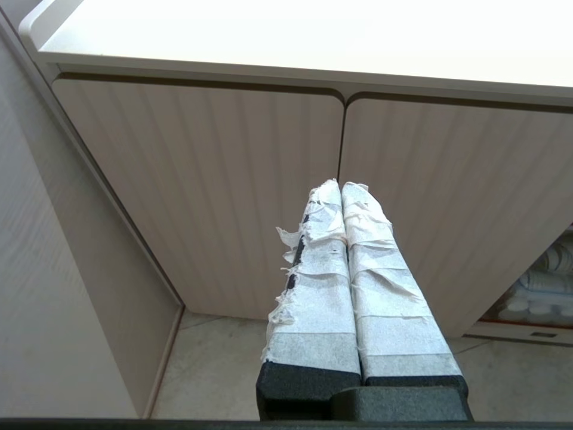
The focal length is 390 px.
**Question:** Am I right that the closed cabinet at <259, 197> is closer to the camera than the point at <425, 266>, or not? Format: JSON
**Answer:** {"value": true}

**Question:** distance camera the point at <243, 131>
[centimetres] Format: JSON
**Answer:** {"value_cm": 59.5}

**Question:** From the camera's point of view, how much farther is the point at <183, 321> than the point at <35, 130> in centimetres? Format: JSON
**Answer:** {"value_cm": 68.8}

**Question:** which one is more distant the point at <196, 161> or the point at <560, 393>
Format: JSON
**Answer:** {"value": "point at <560, 393>"}

